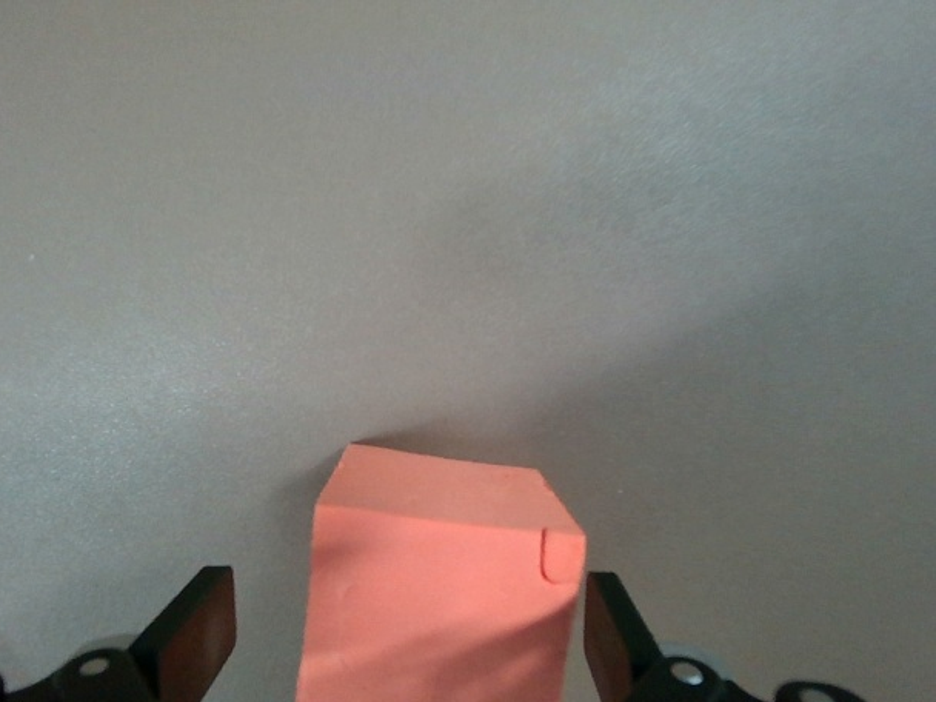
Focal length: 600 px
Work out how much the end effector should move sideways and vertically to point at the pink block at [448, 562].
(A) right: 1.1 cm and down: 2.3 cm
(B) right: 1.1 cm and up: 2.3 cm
(B) right: 1.1 cm and up: 2.3 cm
